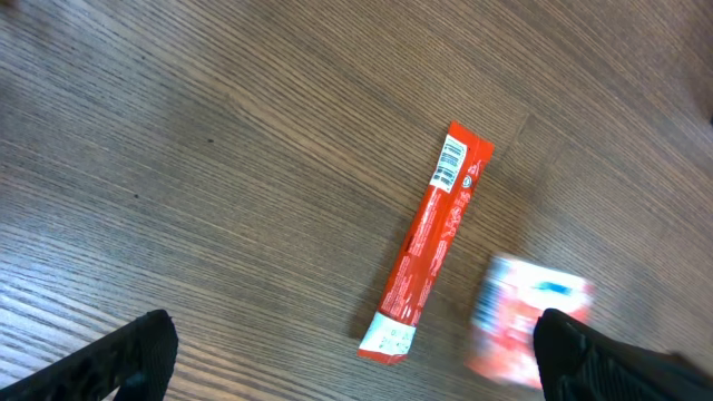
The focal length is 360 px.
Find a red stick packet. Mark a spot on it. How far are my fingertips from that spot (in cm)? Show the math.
Where the fingertips would meet: at (354, 329), depth ≈ 9.5 cm
Red stick packet: at (466, 152), depth ≈ 22.9 cm
Ahead = object depth - fingertip depth = 22.9 - 9.5 = 13.4 cm
Right of the fingertips ≈ 6.9 cm
Down from the fingertips ≈ -6.5 cm
Distance = √(ahead² + right² + down²) = √(13.4² + 6.9² + (-6.5)²) = 16.4 cm
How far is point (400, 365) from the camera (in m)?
0.241
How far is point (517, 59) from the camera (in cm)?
23.1
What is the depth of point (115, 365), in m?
0.072
